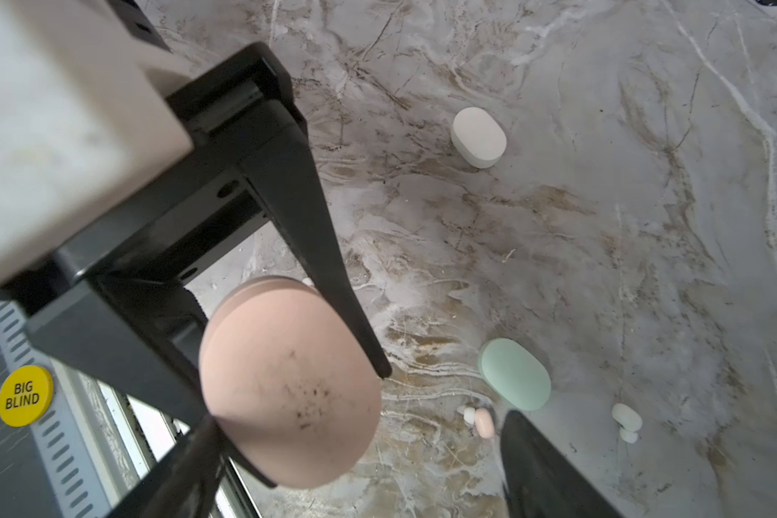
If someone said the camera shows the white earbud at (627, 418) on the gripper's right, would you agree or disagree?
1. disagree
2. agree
2
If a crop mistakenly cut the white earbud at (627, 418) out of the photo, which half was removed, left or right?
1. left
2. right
2
